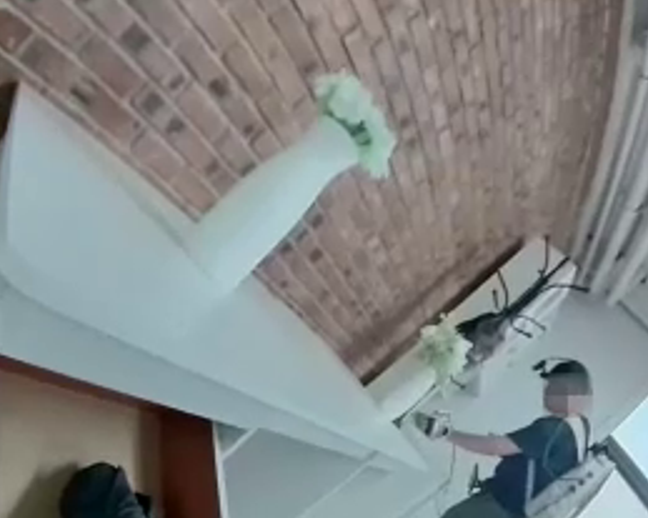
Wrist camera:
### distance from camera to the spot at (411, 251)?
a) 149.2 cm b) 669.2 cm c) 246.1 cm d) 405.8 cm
a)

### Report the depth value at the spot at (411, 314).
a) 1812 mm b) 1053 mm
a)

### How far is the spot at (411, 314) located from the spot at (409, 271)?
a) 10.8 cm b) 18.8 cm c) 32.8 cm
c)

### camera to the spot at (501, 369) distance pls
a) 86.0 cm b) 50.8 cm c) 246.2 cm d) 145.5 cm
c)

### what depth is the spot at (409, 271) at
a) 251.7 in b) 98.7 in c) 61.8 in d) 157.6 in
c)

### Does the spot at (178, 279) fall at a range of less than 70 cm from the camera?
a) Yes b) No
a)

